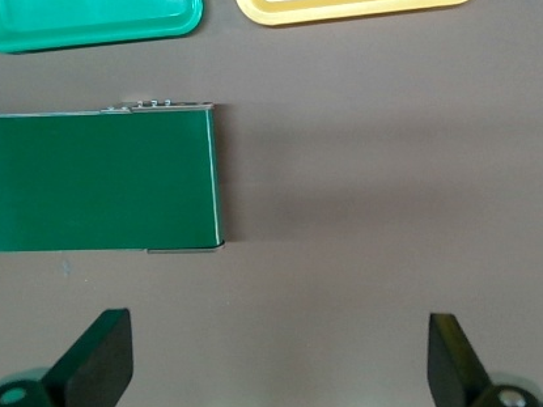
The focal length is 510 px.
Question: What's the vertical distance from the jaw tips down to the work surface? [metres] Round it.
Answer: 0.43

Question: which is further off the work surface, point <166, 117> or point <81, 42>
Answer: point <166, 117>

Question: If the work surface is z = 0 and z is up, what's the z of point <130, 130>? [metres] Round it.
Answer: 0.07

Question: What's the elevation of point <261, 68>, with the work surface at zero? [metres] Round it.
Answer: 0.00

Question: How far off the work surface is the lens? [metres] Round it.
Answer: 0.57

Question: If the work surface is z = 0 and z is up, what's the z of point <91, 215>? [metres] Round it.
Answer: 0.07

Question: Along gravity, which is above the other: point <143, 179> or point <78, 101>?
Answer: point <143, 179>

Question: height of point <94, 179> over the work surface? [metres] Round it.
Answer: 0.07

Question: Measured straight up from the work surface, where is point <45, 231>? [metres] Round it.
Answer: 0.07

